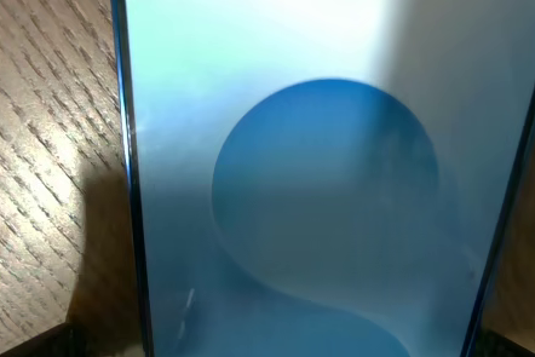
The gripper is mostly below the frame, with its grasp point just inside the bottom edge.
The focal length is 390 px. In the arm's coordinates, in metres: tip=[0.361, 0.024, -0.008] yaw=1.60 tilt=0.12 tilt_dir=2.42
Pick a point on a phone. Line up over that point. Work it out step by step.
Phone: at (329, 107)
Spot straight below the gripper: (271, 347)
Gap right in the image ≈ 0.012 m
Gap up in the image ≈ 0.057 m
Image right, in the arm's axes = (cos(yaw), sin(yaw)) = (cos(1.60), sin(1.60)) = (-0.029, 1.000)
Image up, in the arm's axes = (-sin(yaw), cos(yaw)) = (-1.000, -0.029)
Move = gap right × image right + gap up × image up = 0.012 × (-0.029, 1.000) + 0.057 × (-1.000, -0.029) = (-0.057, 0.010) m
New position = tip + move = (0.361, 0.024) + (-0.057, 0.010) = (0.304, 0.034) m
Length of the move = √((-0.057)² + 0.010²) = 0.058 m
Lined up to begin with (within 0.02 m)? 0.058 ≥ 0.02, so no
